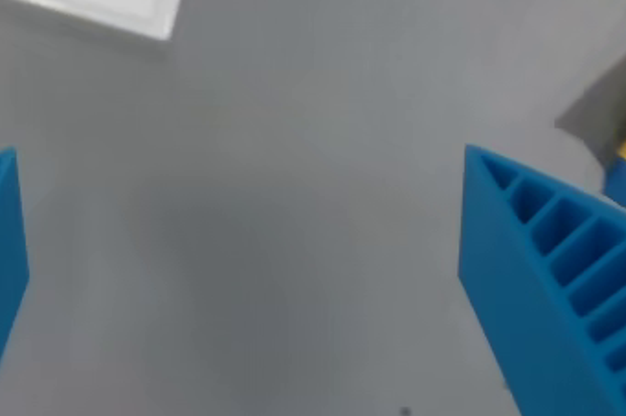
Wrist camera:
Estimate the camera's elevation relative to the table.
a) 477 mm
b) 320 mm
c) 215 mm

b) 320 mm

